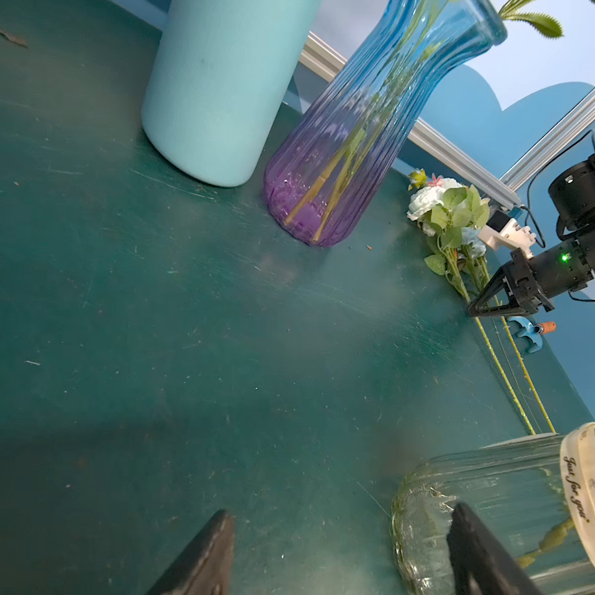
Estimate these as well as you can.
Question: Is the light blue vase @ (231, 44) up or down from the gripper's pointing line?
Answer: up

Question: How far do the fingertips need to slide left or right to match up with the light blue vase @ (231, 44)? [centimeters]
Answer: 7.3 to the left

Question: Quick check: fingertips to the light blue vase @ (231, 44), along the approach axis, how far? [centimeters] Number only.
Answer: 20.7

